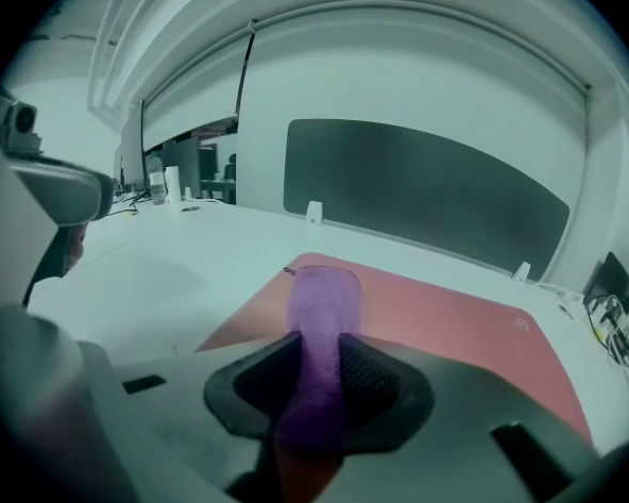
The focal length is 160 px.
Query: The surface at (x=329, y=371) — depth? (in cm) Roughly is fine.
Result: 9 centimeters from the camera.
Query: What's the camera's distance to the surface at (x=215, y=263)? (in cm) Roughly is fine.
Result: 22 centimeters, roughly.
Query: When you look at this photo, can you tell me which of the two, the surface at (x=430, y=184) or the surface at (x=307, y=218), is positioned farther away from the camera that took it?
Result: The surface at (x=307, y=218) is farther.
